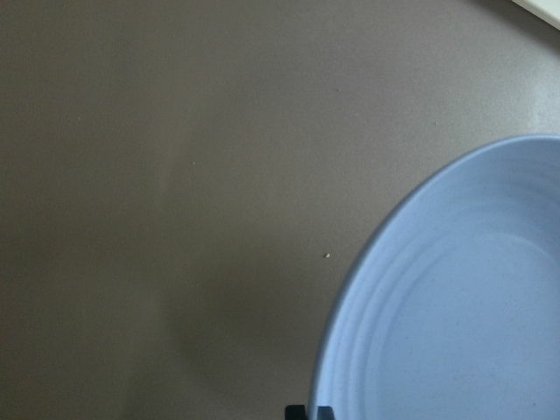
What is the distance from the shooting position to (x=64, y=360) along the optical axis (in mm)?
192

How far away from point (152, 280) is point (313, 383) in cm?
10.0

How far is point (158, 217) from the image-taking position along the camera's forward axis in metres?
0.205

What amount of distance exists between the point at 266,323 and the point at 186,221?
0.074 meters

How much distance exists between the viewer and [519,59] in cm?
29.8

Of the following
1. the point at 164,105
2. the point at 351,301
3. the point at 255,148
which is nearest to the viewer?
the point at 351,301

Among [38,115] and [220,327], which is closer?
[38,115]

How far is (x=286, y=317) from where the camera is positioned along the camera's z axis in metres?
0.237

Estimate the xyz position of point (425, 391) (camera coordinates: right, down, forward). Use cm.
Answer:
(6.3, 7.8, 17.7)

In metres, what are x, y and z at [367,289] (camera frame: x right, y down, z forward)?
(0.033, 0.030, 0.156)

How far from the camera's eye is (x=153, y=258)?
20.5cm

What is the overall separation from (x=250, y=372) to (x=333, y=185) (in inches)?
4.65

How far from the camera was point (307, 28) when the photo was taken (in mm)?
231

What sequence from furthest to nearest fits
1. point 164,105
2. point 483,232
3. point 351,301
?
point 164,105
point 483,232
point 351,301

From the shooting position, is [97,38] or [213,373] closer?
[97,38]

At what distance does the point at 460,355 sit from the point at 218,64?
0.184 m

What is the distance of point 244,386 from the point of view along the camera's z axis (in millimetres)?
229

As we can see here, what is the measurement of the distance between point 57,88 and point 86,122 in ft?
0.060

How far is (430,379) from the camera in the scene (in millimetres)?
178

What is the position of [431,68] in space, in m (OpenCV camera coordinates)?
(0.099, -0.094, 0.267)

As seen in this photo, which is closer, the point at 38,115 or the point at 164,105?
the point at 38,115

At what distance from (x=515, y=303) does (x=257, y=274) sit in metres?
0.129

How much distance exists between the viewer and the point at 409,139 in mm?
264
